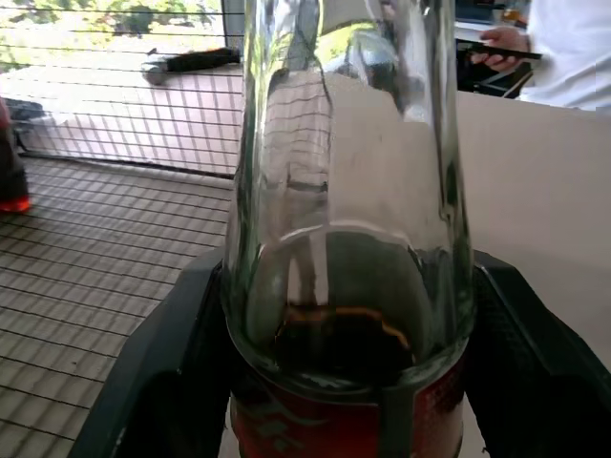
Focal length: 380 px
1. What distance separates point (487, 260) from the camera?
Roughly 74 millimeters from the viewpoint.
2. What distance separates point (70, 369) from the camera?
Roughly 171 millimeters from the viewpoint.
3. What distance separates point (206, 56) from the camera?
Roughly 566 millimeters from the viewpoint.
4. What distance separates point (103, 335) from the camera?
Roughly 187 millimeters from the viewpoint.
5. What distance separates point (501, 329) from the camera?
Roughly 65 millimeters from the viewpoint.
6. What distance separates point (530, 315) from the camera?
Roughly 63 millimeters from the viewpoint.
